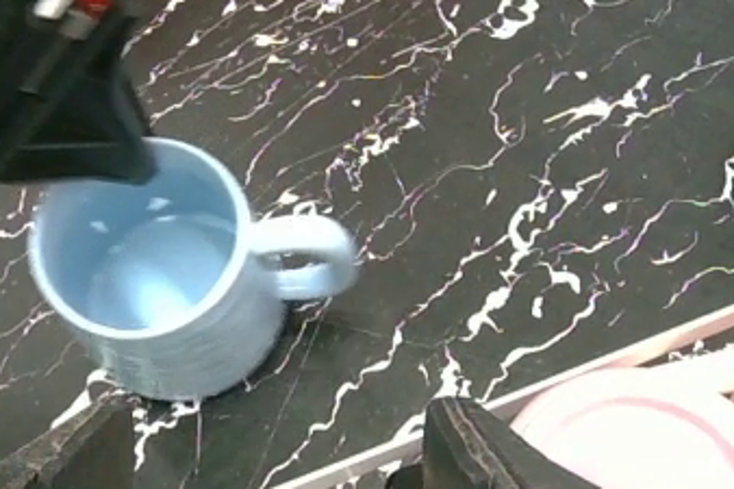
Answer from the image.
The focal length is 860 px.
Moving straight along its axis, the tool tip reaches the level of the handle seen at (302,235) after 16.9 centimetres.
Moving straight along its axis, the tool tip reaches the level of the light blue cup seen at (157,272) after 19.0 centimetres.
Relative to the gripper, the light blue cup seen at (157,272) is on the left.
